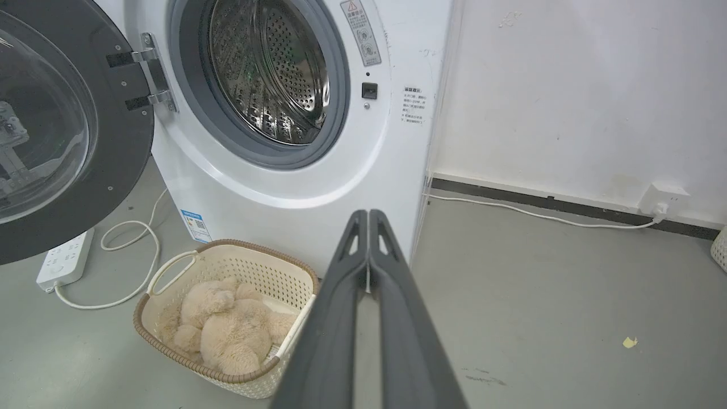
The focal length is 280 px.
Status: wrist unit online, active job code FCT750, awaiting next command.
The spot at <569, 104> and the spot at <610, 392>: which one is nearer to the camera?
The spot at <610, 392>

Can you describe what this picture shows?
A gripper points towards an open front-loading washing machine on a grey floor, with a basket holding a plush toy in front of it and white cables nearby.

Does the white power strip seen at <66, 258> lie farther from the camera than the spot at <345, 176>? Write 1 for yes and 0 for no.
1

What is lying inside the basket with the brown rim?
A fluffy beige plush toy

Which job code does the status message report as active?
The active job code is FCT750.

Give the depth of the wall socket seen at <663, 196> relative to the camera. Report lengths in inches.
About 30.2 inches

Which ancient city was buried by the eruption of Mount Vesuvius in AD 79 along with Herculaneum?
Pompeii was buried along with Herculaneum.

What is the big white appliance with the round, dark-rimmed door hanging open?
It is a front-loading washing machine.

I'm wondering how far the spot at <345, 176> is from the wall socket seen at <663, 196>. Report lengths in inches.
About 37.3 inches

